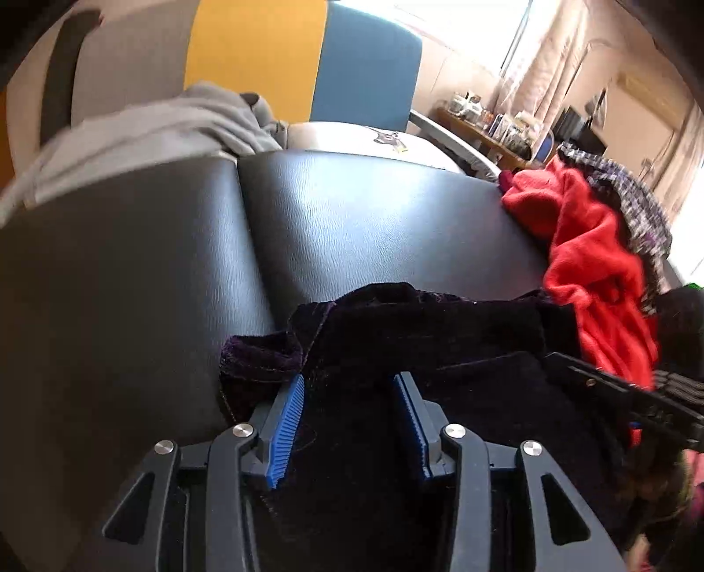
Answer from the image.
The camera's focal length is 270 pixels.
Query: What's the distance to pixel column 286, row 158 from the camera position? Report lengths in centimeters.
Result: Roughly 28.1 centimeters.
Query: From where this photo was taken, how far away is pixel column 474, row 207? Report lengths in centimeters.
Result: Roughly 33.5 centimeters.
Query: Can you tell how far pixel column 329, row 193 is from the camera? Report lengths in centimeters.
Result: Roughly 25.2 centimeters.
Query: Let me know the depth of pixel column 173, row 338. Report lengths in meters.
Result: Roughly 0.129 meters.
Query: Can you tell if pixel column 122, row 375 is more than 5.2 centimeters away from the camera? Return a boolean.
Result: True
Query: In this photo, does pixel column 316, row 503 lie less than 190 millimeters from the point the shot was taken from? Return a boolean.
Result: True
